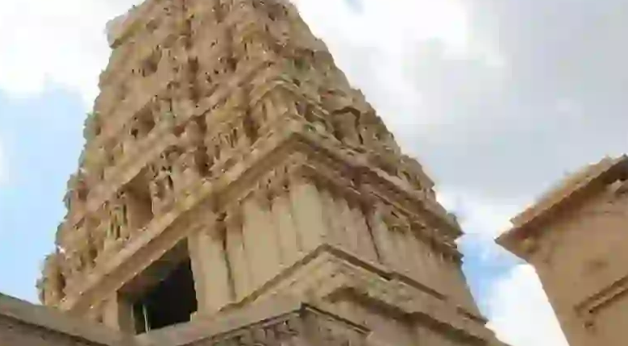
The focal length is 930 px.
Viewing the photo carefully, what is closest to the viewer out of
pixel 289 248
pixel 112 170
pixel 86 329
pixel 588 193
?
pixel 86 329

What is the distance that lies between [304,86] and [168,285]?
4170mm

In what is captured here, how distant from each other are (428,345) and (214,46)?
27.4ft

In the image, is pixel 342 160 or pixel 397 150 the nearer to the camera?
pixel 342 160

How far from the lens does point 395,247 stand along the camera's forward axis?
555 inches

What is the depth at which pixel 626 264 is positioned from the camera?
13.9 metres

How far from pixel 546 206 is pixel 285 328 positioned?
25.0ft

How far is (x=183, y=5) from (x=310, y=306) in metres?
13.5

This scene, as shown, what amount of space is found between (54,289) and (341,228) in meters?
6.75

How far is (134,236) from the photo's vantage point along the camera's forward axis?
15504 mm

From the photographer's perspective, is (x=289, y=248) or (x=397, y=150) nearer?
(x=289, y=248)

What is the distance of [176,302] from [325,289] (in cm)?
578

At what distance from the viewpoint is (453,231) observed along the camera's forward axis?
1631cm

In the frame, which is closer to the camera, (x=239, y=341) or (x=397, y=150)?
(x=239, y=341)

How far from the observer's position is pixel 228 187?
14.4 m

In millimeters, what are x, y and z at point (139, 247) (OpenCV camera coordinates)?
(-2860, 1211, 15118)

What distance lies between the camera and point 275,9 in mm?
19508

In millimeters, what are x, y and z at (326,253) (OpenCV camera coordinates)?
(167, 1050, 12095)

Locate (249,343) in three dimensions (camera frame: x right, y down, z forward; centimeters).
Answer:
(-60, 158, 856)

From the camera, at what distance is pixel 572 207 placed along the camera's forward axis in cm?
1512

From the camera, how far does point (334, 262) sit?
39.3ft

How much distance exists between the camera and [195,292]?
14.8 meters

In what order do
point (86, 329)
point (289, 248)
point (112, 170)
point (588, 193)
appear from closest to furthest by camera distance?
point (86, 329)
point (289, 248)
point (588, 193)
point (112, 170)
